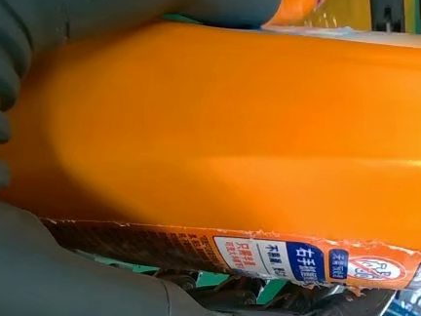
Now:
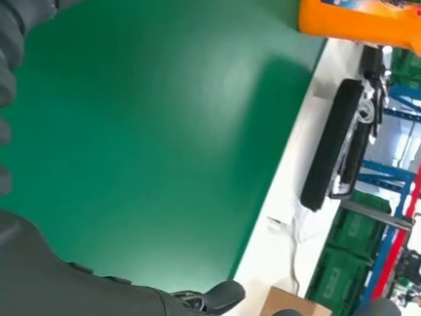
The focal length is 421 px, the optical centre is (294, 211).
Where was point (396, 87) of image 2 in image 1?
out of view
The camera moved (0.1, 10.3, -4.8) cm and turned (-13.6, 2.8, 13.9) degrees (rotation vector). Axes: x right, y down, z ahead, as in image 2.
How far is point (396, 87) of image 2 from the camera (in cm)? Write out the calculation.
In image 1: out of view, so can't triangulate
Depth by eye ≈ 290.6 cm
